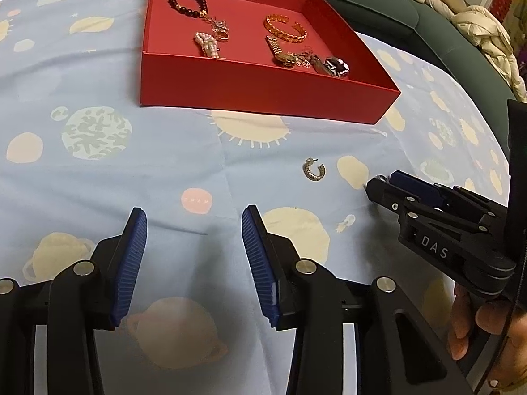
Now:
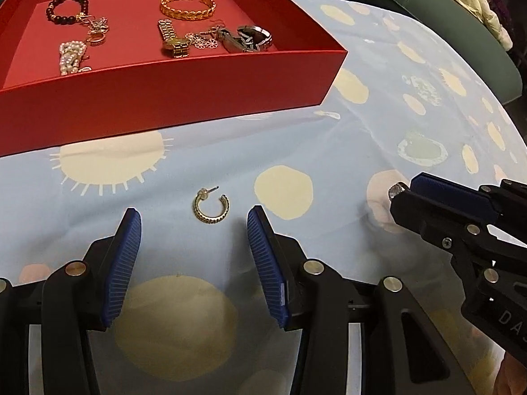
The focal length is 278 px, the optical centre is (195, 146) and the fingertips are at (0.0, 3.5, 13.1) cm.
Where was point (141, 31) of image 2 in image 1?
[252, 39]
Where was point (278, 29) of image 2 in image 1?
[353, 64]
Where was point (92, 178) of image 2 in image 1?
[244, 135]
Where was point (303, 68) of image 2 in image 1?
[368, 97]
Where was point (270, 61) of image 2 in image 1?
[348, 86]
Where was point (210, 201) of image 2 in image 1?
[313, 167]
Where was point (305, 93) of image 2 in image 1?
[367, 115]
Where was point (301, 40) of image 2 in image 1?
[369, 76]
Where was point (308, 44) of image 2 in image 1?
[373, 81]
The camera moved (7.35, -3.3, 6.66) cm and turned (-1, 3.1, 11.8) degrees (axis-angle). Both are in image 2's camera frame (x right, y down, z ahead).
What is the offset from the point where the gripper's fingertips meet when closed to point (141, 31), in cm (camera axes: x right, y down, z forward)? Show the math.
Match in image 1: (252, 39)
Lens distortion: too large to triangulate
Depth by eye ≈ 23.3 cm
Right of the camera ≈ -4.9 cm
Down from the camera ≈ -10.5 cm
From the fingertips = (right, down, depth) - fingertips = (-4.9, -10.5, 23.3) - (0.0, 3.5, 13.1) = (-4.9, -14.0, 10.2) cm
Would closing now pinch that exact spot? no
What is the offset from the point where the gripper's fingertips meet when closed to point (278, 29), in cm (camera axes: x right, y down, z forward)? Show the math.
Match in image 1: (353, 64)
Lens distortion: too large to triangulate
Depth by eye ≈ 22.0 cm
Right of the camera ≈ 7.2 cm
Down from the camera ≈ -10.2 cm
From the fingertips = (right, down, depth) - fingertips = (7.2, -10.2, 22.0) - (0.0, 3.5, 13.1) = (7.2, -13.7, 8.9) cm
Would closing now pinch that exact spot? no
